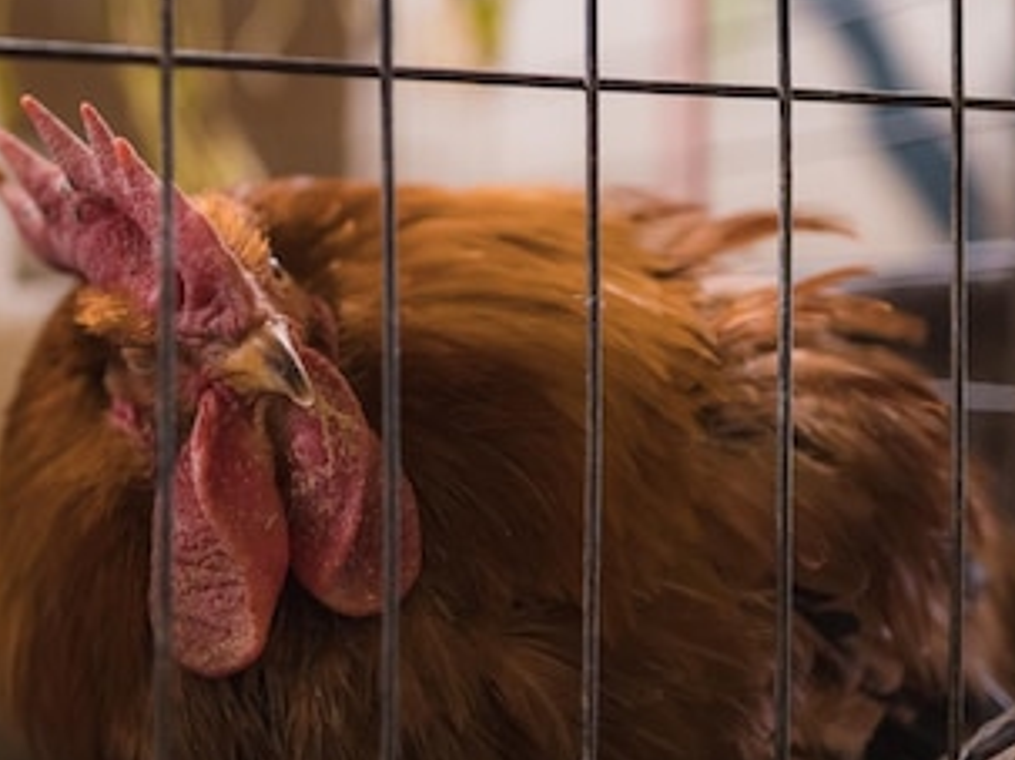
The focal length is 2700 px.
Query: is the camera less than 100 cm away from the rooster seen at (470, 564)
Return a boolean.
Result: true
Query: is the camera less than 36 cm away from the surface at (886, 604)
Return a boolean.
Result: false
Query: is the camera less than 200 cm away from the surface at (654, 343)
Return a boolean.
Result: true
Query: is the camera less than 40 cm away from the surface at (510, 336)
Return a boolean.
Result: false
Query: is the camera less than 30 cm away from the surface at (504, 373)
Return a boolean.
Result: false
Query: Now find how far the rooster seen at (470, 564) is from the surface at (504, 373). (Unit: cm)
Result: roughly 5 cm
